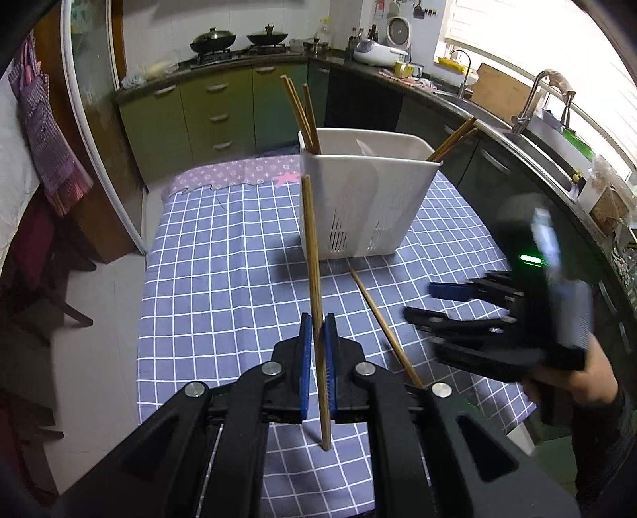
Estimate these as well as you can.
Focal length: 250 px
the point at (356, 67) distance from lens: 39.6 in
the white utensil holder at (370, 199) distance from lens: 9.5 in
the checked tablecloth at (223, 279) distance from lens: 11.7 in
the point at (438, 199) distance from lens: 17.2 in
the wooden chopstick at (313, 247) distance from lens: 5.2 in
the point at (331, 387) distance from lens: 3.0 in
